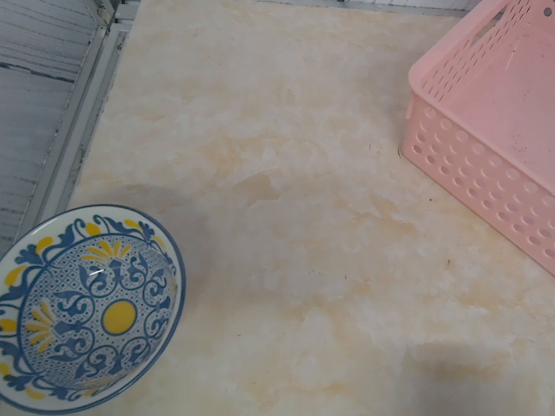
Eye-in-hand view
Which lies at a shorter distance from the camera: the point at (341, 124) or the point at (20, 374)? The point at (20, 374).
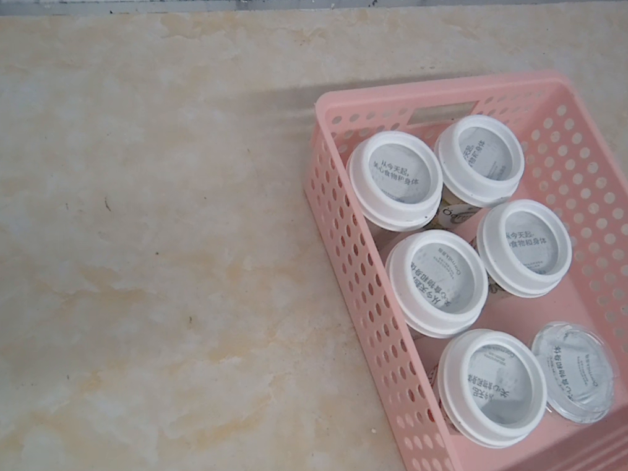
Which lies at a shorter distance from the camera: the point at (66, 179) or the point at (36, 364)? The point at (36, 364).
